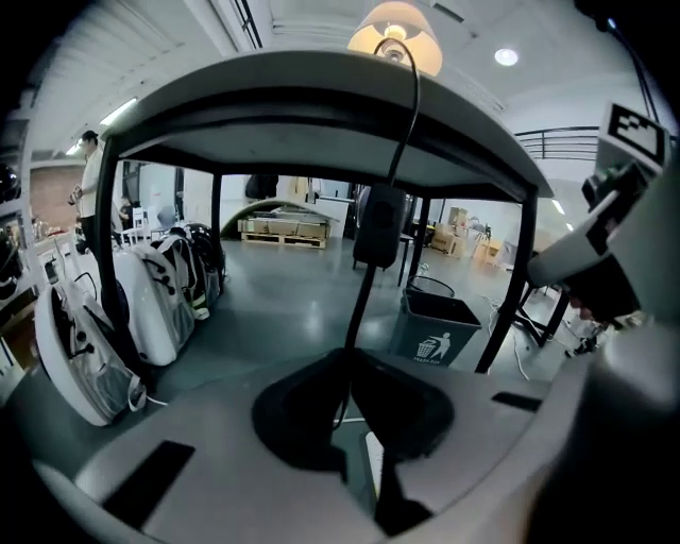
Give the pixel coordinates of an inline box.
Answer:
[379,224]

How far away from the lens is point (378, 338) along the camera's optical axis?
0.74 meters

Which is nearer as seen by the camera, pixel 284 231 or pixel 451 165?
pixel 451 165

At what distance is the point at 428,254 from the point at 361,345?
2.90 metres

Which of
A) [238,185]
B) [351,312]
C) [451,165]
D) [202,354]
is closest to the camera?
[451,165]

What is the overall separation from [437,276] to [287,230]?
6.562 feet

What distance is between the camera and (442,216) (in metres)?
3.85

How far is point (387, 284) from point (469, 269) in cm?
213.0

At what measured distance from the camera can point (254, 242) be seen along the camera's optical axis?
2.04m

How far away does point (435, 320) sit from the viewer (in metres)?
0.43

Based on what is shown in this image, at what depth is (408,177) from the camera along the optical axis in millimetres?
595

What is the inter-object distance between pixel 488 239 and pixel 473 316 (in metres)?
4.35

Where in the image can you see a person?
(90, 181)

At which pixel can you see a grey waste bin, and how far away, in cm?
(436, 328), 44.7 cm

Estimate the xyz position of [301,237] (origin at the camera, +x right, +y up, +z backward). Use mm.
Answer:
(-568, 456, -2107)

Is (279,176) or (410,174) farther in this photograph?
(279,176)

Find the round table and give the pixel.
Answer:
[319,117]

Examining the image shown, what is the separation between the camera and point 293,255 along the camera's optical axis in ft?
5.70

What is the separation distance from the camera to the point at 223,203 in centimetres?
238.1

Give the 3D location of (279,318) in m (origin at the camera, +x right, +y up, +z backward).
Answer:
(-0.323, -0.240, -0.773)

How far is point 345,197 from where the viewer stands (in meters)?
3.32
